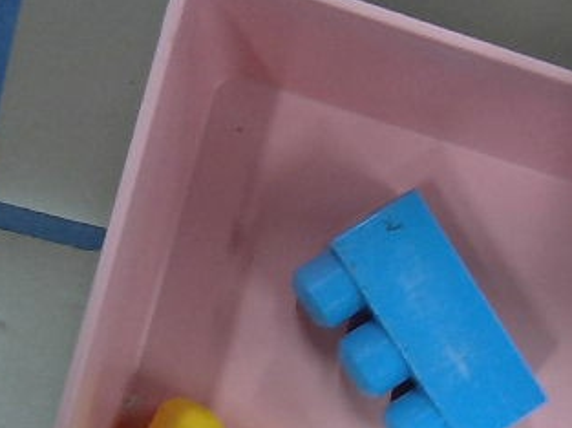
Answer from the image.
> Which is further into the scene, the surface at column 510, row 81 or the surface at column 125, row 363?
surface at column 125, row 363
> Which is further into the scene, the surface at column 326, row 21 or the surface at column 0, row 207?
surface at column 0, row 207
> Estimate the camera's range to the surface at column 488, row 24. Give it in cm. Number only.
34.5
